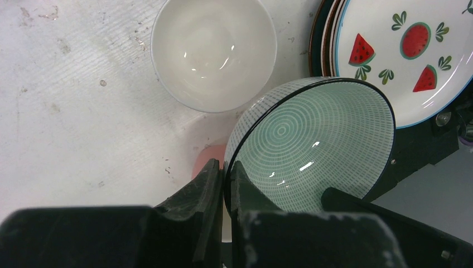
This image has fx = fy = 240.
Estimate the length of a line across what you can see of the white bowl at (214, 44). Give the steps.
True span ≈ 13.0 cm
Edge pixels: (151, 56), (275, 56)
Apparent span = 275 − 151 = 124 px
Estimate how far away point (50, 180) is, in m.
0.287
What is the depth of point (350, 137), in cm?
16.9
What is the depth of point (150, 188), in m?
0.321
